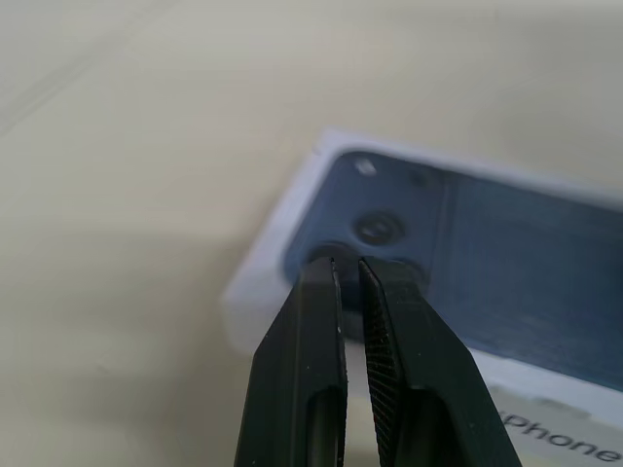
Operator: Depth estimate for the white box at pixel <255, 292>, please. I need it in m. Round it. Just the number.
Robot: 0.10
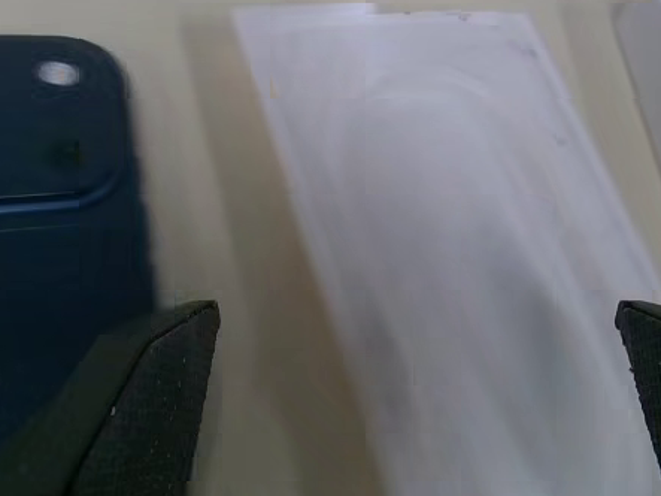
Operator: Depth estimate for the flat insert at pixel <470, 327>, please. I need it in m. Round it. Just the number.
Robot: 0.14
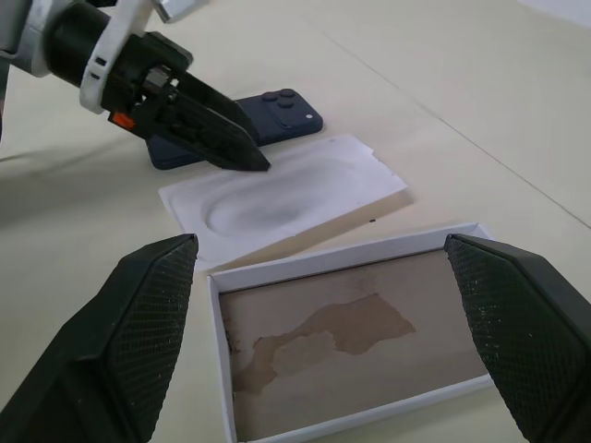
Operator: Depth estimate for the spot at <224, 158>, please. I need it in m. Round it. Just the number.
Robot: 0.26
